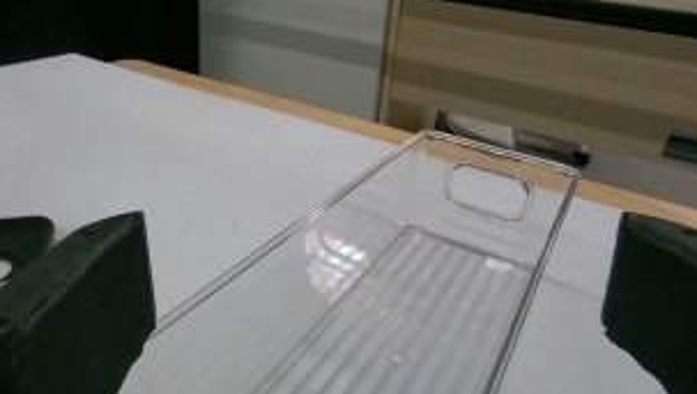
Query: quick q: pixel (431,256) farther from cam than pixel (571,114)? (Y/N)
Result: N
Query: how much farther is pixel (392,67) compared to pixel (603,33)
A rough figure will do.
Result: 0.3 metres
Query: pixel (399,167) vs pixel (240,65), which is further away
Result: Pixel (240,65)
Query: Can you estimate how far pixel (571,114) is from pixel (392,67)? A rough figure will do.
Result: 0.5 metres
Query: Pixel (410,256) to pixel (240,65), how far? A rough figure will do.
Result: 1.7 metres
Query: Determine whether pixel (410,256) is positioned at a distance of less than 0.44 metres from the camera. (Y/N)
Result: Y
